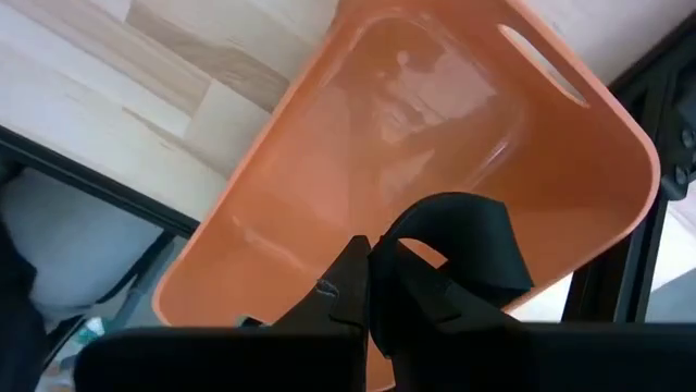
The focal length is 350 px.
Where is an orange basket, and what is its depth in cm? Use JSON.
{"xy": [325, 207], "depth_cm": 24.0}
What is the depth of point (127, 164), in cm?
22.6
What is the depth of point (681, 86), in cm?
16.1
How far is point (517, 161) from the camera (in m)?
0.209
